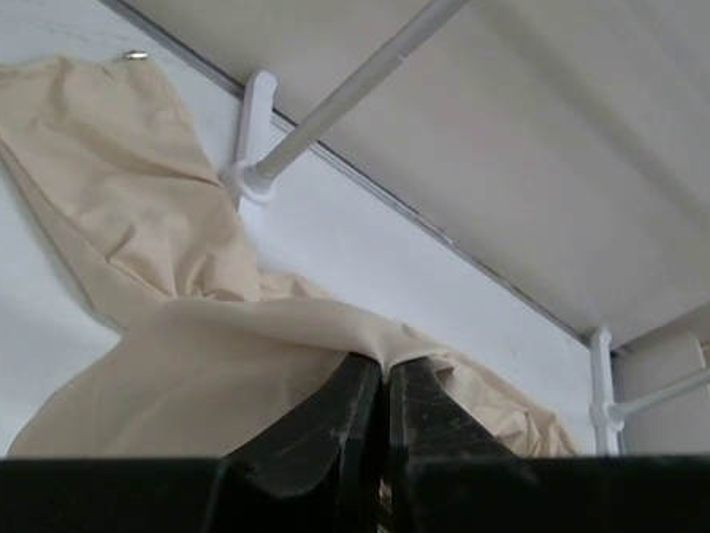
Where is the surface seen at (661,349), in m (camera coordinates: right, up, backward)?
(0.582, -0.158, -1.120)

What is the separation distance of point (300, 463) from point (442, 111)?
784 mm

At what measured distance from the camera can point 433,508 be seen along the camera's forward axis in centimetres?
3.3

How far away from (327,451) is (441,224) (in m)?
0.901

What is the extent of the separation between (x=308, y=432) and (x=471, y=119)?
0.779 m

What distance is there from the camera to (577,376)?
1.021 m

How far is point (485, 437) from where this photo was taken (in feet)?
0.278

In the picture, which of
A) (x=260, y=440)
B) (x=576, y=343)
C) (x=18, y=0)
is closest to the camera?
(x=260, y=440)

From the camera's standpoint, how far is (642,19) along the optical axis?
0.695m

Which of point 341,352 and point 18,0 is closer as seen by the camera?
point 341,352

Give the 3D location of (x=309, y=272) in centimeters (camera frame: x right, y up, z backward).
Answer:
(-5.1, -0.7, -72.7)

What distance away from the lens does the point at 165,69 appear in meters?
0.733

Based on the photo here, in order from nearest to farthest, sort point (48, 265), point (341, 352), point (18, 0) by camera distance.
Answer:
point (341, 352) → point (48, 265) → point (18, 0)

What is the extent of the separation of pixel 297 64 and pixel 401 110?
0.474 ft

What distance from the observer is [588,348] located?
1099 millimetres

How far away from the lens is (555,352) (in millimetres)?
1006

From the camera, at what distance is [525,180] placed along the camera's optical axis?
88.5 centimetres

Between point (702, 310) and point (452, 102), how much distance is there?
2.070 feet

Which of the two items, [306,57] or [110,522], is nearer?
[110,522]

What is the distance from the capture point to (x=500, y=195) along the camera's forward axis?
35.82 inches

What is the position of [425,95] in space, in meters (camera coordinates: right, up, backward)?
(0.092, 0.219, -0.801)

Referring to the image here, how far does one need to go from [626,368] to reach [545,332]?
0.265 meters

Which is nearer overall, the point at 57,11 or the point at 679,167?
the point at 57,11
